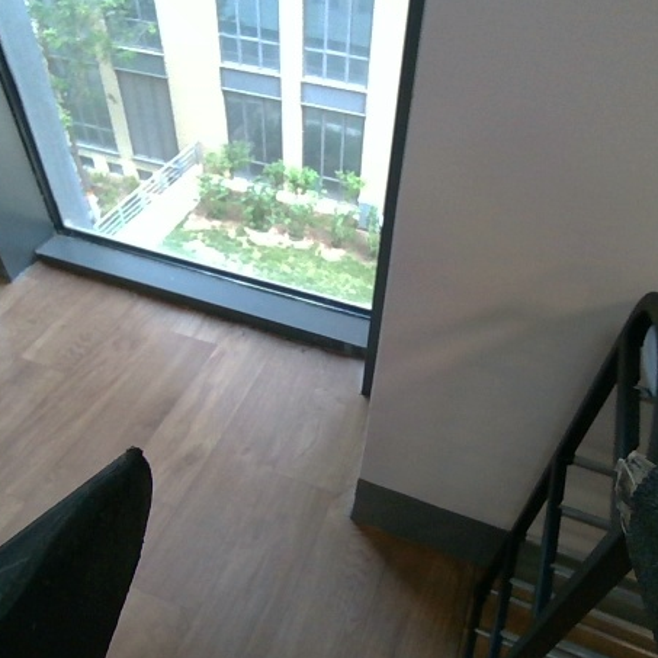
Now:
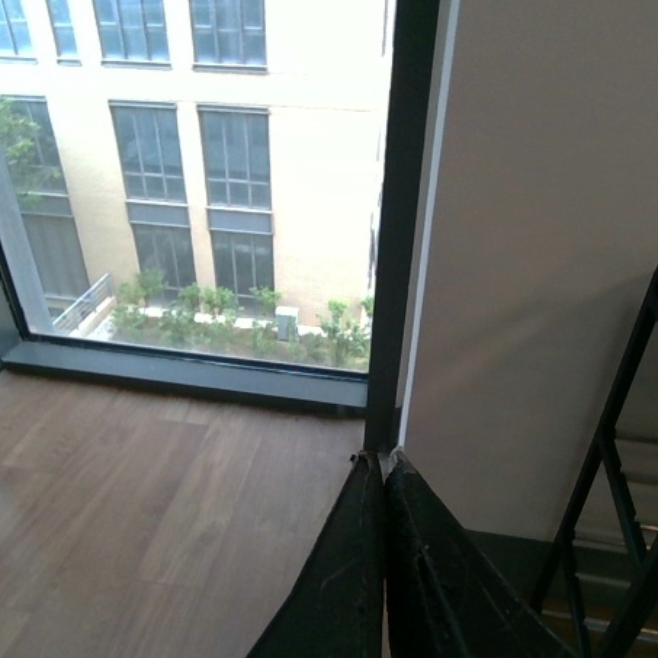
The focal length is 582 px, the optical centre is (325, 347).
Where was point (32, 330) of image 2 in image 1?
[66, 224]
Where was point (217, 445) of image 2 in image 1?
[220, 366]
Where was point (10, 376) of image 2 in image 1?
[43, 268]
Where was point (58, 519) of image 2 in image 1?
[62, 418]
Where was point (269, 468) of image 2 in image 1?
[264, 398]
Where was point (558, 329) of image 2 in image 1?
[529, 341]
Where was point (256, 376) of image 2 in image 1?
[271, 301]
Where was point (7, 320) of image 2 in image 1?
[42, 211]
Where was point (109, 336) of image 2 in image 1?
[137, 239]
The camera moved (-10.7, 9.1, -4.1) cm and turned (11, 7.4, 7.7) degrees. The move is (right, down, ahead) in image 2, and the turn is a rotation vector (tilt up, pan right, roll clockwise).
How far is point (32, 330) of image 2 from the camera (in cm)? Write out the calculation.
Match in image 1: (66, 224)
Lens distortion: small
Without the rotation = (66, 224) rotated by (-11, -7.4, -7.7) degrees = (-32, 375)
Shift in x = -32 - 32 = -64 px
Pixels from centre = -32 - 325 = -357 px
Depth = (focal length * move right - pixels from centre * move ahead) / shift = (582 * (-10.7) - (-357) * (-4.1)) / (-64) = (-6227.4 - 1463.7) / (-64) = -7691.1 / (-64) = 120.2 cm
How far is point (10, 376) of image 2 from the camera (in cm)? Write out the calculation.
Match in image 1: (43, 268)
Lens distortion: small
Without the rotation = (43, 268) rotated by (-11, -7.4, -7.7) degrees = (-57, 425)
Shift in x = -57 - 10 = -67 px
Pixels from centre = -57 - 325 = -382 px
Depth = (focal length * move right - pixels from centre * move ahead) / shift = (582 * (-10.7) - (-382) * (-4.1)) / (-67) = (-6227.4 - 1566.2) / (-67) = -7793.6 / (-67) = 116.3 cm
